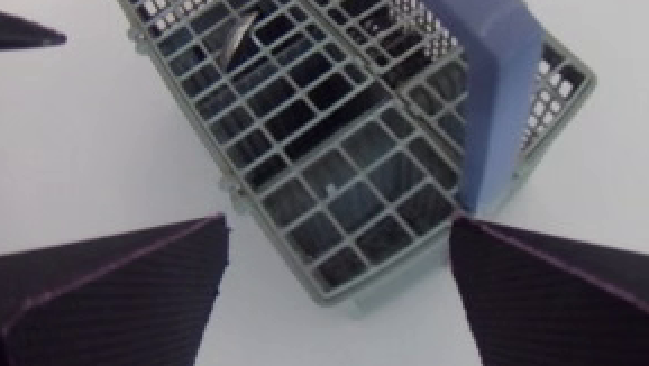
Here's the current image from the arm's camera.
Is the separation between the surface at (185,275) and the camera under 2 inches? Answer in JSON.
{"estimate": false}

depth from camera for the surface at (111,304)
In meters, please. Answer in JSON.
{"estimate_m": 0.067}

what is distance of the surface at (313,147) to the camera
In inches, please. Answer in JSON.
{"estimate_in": 8.1}

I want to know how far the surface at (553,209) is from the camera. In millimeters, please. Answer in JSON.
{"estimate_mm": 296}

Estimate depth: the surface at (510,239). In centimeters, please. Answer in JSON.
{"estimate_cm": 8.8}

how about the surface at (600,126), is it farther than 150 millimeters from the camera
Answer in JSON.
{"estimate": true}

